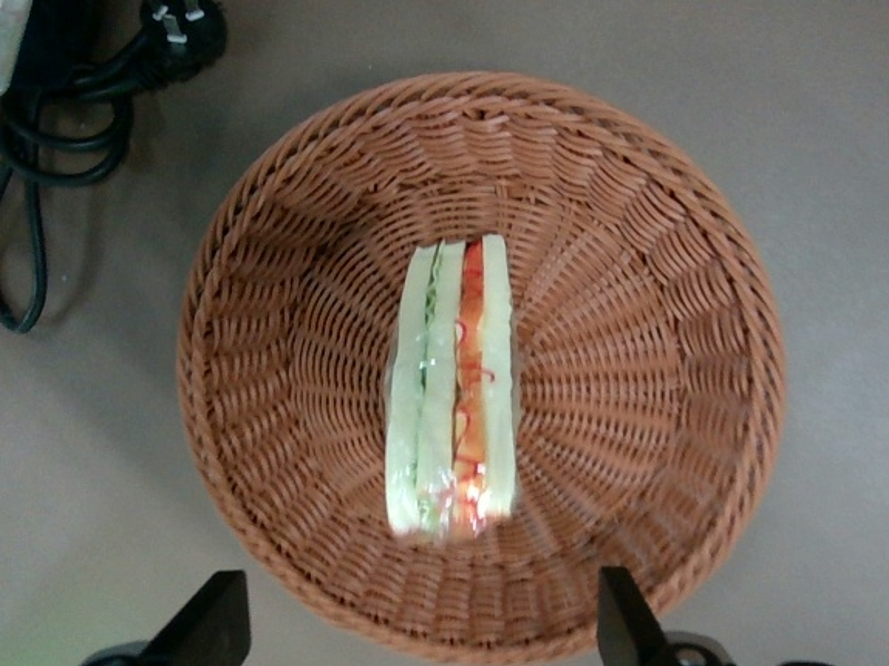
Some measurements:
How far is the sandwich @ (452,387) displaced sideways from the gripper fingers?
About 0.6 cm to the left.
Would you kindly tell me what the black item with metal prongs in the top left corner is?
A power plug with its cord
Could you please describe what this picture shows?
A wrapped sandwich sits in a round, brown woven basket, with a black power cord at the upper left and two dark gripper fingers at the bottom edge.
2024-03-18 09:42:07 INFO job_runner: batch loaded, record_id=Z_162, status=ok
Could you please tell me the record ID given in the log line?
The record ID is Z_162.
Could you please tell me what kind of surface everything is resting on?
A plain grey surface
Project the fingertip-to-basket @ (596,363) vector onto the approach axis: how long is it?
15.9 cm more.
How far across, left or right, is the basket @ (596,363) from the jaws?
Approximately 6.4 cm to the right.
